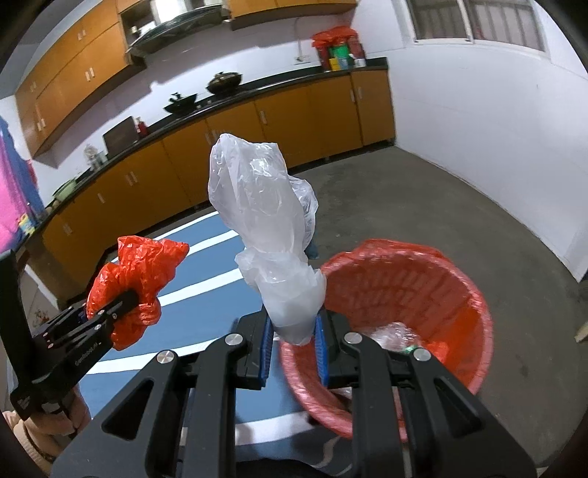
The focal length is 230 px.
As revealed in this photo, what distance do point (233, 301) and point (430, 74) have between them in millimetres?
1753

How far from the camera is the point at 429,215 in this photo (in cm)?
108.9

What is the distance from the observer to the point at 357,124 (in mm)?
1684

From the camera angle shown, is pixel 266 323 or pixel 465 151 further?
pixel 465 151

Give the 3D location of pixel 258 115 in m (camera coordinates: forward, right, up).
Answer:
(1.475, -0.261, 0.908)

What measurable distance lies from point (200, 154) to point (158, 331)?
1.525 metres

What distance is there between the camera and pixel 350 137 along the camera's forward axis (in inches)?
68.68

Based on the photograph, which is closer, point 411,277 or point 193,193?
point 411,277

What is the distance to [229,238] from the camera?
474 mm

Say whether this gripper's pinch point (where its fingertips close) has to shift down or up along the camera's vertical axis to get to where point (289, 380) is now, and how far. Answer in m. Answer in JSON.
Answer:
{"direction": "down", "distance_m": 0.120}

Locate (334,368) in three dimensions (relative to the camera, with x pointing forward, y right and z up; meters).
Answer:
(0.068, 0.014, -0.044)

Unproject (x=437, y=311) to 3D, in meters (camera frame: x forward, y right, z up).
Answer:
(0.325, 0.250, -0.126)

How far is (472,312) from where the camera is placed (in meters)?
0.234

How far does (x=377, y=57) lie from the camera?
4.663ft

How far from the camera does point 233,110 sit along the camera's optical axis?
1406 mm

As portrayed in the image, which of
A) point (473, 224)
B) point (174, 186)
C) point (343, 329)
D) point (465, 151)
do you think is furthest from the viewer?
point (174, 186)

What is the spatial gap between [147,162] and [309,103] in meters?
1.323

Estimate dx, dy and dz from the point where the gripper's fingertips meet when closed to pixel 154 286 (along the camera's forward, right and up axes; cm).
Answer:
(4.8, -12.9, -0.7)

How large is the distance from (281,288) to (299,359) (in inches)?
7.24

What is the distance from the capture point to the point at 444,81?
0.959 meters

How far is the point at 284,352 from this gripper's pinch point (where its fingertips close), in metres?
0.153

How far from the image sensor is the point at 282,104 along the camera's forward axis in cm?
146.8

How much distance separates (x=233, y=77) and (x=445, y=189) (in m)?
1.733

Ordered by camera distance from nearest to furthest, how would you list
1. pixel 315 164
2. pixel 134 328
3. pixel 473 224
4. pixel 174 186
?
pixel 134 328 → pixel 473 224 → pixel 174 186 → pixel 315 164

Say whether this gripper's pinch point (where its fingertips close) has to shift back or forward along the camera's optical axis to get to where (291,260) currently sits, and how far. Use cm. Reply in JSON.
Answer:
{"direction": "back", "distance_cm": 2.4}

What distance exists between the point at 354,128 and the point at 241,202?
6.293 feet

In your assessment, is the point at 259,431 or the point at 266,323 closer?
the point at 266,323
